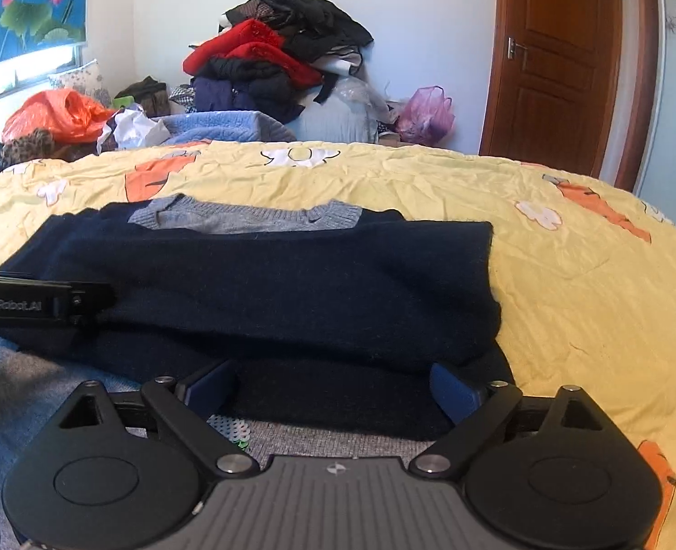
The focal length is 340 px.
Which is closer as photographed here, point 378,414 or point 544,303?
point 378,414

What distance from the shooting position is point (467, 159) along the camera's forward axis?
459mm

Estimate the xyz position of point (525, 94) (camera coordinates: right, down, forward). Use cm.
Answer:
(114.3, -110.8, 161.0)

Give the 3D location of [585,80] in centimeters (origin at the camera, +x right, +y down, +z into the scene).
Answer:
(154.9, -123.0, 141.6)

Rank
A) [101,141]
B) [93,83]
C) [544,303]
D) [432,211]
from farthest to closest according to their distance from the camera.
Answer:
1. [93,83]
2. [101,141]
3. [432,211]
4. [544,303]

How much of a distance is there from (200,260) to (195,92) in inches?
59.29

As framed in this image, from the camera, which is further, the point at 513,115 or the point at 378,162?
the point at 513,115

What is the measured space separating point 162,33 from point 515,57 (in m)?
2.49

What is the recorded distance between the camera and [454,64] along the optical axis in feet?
5.47

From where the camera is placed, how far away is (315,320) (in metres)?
0.15

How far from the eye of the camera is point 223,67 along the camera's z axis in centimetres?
125.4

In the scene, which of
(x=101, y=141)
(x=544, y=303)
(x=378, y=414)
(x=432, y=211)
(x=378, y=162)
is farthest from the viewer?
(x=101, y=141)

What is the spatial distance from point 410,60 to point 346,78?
525 mm

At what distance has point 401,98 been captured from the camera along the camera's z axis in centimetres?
185.0

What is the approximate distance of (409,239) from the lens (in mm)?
183

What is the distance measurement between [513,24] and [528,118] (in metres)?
0.62

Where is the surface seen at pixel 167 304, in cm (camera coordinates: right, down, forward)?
(-8.8, 1.5, 15.8)

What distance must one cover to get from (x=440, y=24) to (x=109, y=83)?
2.38 meters

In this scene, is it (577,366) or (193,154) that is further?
(193,154)

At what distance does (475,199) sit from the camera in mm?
310

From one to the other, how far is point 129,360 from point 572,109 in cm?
238.5

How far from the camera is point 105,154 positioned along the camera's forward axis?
1.647ft

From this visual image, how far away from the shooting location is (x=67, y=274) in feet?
0.56
